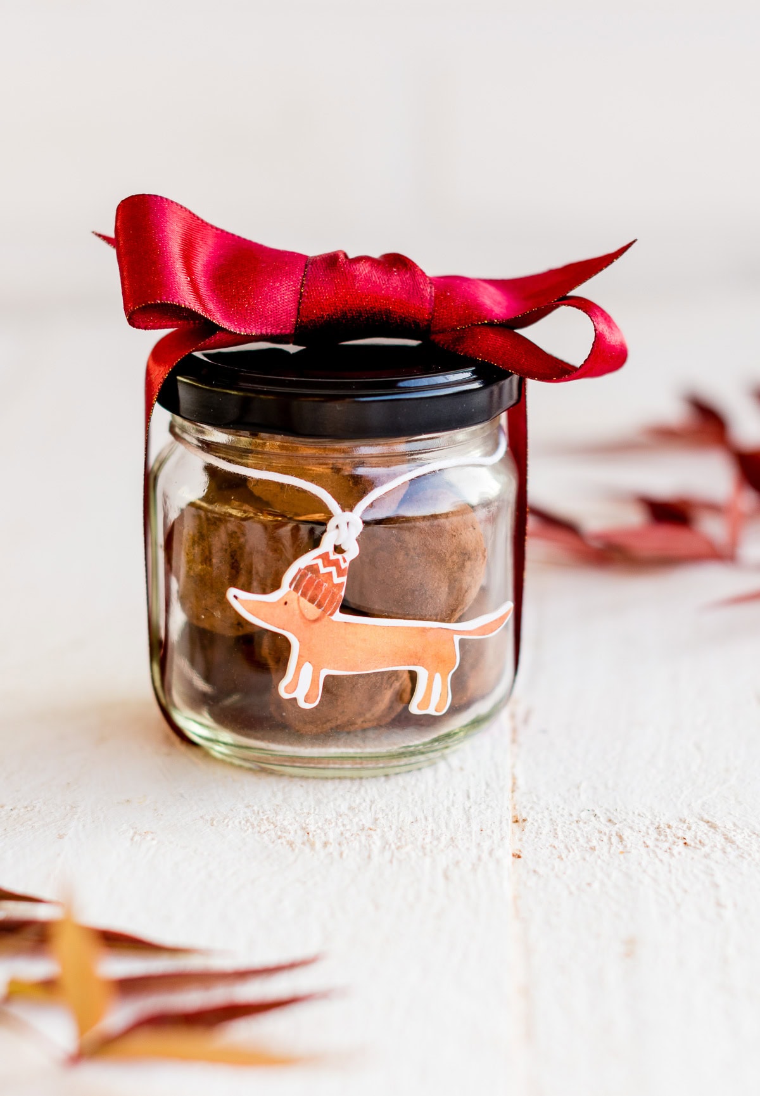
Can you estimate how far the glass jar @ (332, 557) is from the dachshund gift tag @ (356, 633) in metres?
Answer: about 0.016 meters
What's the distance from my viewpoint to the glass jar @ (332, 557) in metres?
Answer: about 0.318 meters
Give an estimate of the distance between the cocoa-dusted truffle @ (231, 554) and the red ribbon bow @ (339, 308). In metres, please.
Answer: about 0.052 meters
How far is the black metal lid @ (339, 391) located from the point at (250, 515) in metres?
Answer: about 0.030 meters
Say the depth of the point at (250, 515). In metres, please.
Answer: about 0.320 meters
